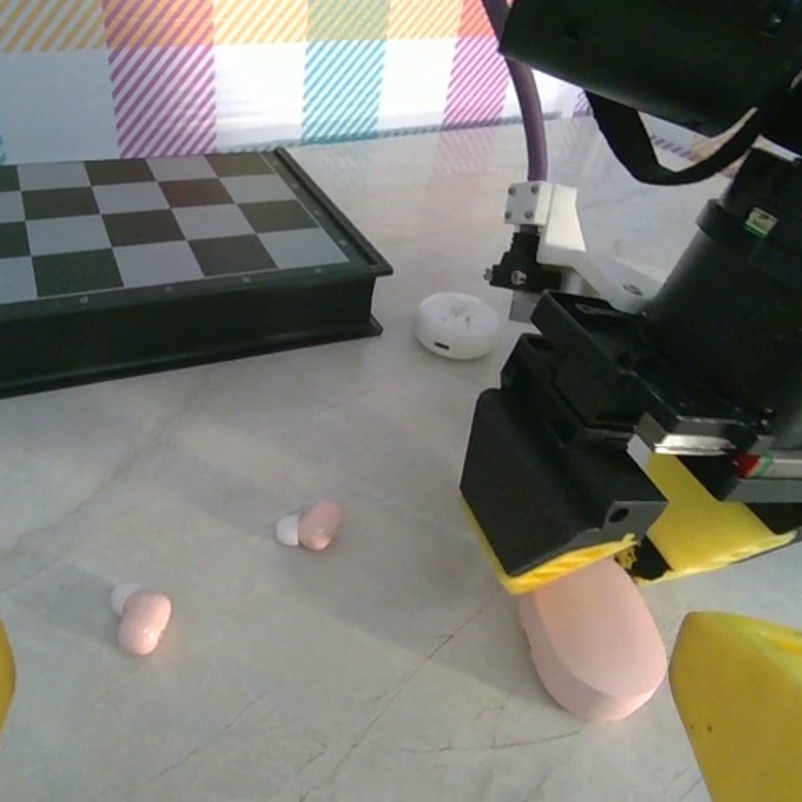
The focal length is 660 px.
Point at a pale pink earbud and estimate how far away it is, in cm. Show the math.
Pixel: (142, 610)
Endpoints: (116, 612), (163, 630)
Apparent span = √((163 - 116)² + (630 - 612)²) = 50 px
True span ≈ 1.8 cm
Distance from the camera = focal length · true span / apparent span = 660 · 1.8 / 50 = 23.8 cm
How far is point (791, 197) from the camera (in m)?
0.150
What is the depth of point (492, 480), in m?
0.205
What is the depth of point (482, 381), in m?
0.357
